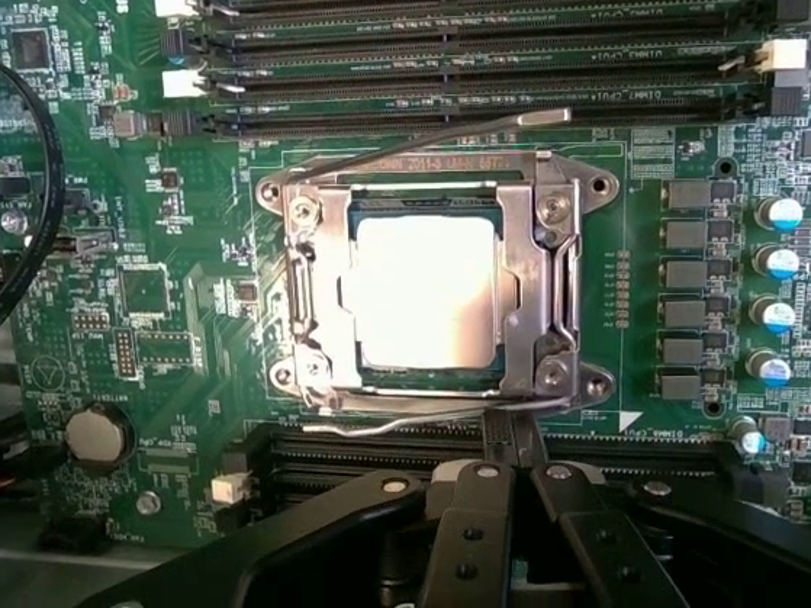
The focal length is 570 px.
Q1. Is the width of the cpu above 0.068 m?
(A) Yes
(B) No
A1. (B) No

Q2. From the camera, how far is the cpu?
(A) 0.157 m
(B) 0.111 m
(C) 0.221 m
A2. (A) 0.157 m

